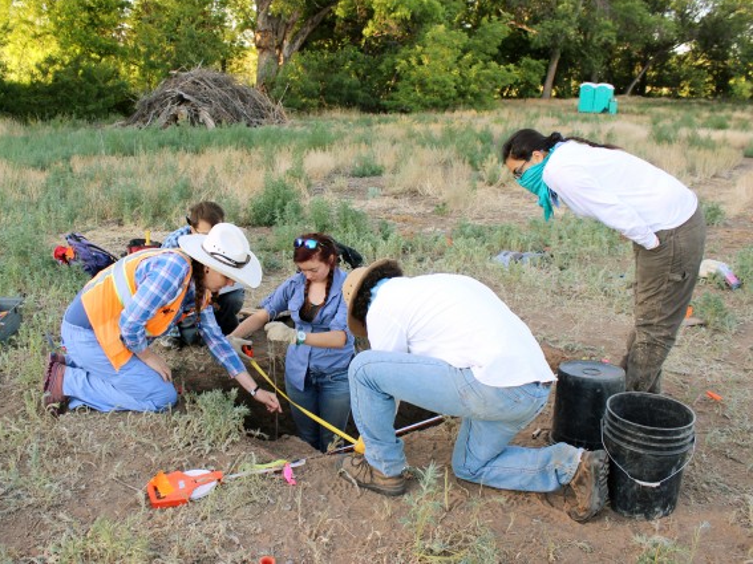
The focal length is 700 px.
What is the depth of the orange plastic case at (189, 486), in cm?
321.1
